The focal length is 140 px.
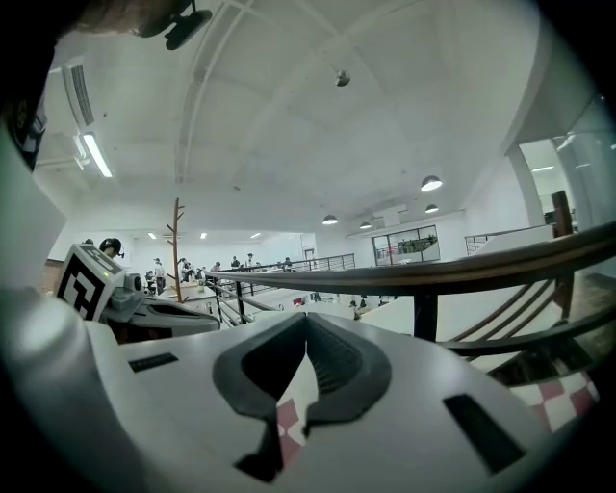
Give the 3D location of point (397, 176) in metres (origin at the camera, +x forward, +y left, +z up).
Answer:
(3.952, -2.756, 2.105)

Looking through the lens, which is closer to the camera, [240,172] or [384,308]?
[384,308]

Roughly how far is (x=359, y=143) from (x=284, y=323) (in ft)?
12.661

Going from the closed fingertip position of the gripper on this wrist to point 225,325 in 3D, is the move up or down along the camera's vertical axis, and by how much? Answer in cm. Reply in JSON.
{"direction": "down", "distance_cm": 126.4}

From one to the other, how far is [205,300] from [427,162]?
5778mm

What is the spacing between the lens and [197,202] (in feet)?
11.753

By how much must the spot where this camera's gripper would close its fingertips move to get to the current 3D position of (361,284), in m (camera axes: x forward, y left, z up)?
(0.299, -0.159, -0.068)

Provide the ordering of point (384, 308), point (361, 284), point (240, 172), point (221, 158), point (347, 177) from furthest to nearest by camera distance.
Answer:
point (347, 177), point (240, 172), point (221, 158), point (384, 308), point (361, 284)

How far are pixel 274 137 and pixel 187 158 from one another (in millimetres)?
1974

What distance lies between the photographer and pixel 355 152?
3180 mm

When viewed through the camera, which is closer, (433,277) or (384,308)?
(433,277)

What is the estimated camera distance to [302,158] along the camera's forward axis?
3349 mm

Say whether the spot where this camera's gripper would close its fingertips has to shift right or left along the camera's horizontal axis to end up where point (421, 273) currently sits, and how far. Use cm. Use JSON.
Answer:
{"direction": "right", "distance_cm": 27.2}

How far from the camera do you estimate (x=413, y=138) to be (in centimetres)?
248.4

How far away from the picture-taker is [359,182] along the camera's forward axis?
438.6 centimetres

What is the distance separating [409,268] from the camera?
0.318m

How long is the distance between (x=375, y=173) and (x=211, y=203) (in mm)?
5022

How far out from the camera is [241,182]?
12.749 feet

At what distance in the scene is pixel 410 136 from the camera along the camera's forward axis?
8.058 feet

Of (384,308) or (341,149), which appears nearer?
(384,308)

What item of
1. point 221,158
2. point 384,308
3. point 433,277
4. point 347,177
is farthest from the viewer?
point 347,177

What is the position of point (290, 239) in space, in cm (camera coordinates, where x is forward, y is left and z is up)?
(547.7, 74.1, 15.4)

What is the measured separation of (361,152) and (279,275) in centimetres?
373.8

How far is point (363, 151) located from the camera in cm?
312.9

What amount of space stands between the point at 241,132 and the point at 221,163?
1.048 metres

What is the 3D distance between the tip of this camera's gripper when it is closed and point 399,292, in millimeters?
339

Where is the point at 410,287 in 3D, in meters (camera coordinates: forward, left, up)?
(0.310, -0.249, -0.109)
